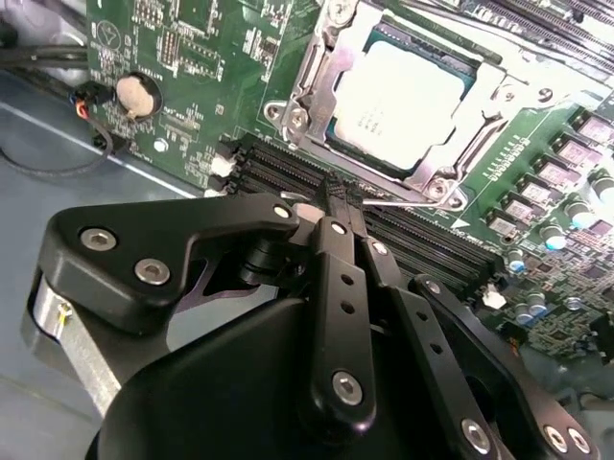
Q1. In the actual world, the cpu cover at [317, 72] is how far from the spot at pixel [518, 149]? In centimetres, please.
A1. About 8.8 cm.

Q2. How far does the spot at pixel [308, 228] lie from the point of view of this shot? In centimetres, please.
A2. About 12.2 cm.

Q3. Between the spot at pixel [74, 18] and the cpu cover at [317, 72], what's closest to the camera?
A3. The cpu cover at [317, 72].

